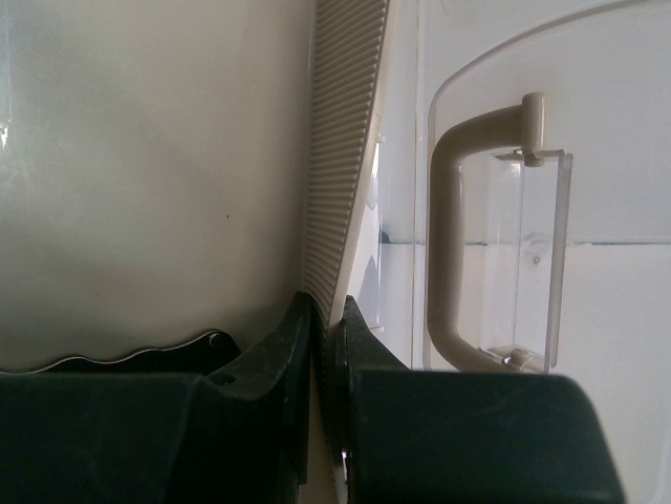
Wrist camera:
In terms of distance to the camera, between the spot at x=362, y=107 and the spot at x=348, y=347 the larger belongs to the spot at x=362, y=107.
Measured from the camera, the spot at x=607, y=104 is 39.4 centimetres away.
In the real scene, the spot at x=37, y=62 and the spot at x=208, y=268 are separated by 7.8 centimetres, point to point.
Between the spot at x=348, y=347 and the spot at x=362, y=107, the distance is 7.2 centimetres.
Between the spot at x=605, y=100 and the spot at x=37, y=62, the one that lies farther from the camera is the spot at x=605, y=100.
